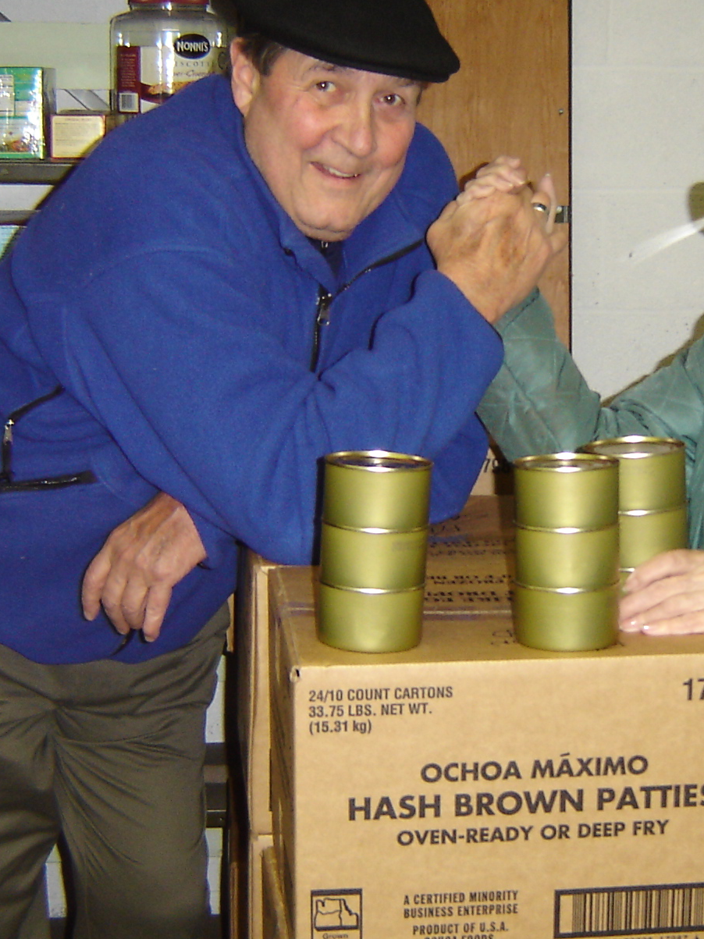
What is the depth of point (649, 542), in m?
1.136
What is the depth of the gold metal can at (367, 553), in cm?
98.1
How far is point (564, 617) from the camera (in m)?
1.003
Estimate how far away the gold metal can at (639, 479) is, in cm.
113.3
